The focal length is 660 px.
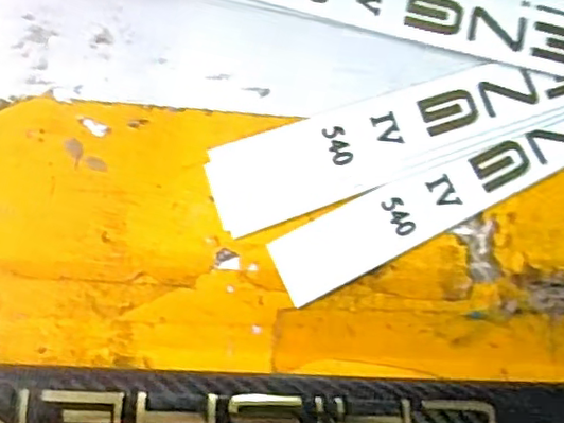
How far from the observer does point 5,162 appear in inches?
7.04

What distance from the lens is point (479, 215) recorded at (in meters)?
0.197

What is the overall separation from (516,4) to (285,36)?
2.90 inches

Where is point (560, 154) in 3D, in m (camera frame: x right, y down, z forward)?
(0.084, -0.017, 0.204)

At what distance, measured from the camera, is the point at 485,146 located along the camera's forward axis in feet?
0.660

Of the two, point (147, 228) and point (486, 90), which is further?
point (486, 90)

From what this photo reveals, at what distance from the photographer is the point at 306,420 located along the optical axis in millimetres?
144

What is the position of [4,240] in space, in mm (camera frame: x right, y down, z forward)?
(-75, 8, 175)

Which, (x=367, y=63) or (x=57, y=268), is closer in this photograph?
(x=57, y=268)

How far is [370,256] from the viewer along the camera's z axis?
189mm

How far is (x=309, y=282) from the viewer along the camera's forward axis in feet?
0.605

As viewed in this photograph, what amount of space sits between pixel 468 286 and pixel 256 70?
3.47 inches

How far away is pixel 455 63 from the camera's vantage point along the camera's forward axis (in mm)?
205

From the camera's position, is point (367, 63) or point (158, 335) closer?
point (158, 335)

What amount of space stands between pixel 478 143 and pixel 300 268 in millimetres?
66

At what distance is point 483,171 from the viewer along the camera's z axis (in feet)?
0.656

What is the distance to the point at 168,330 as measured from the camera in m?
0.177

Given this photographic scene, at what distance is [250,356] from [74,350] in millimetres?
48

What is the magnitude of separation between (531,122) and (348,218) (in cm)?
6.5

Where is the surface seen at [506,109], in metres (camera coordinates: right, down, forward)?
(0.067, -0.030, 0.204)

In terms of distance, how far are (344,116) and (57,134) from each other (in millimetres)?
82
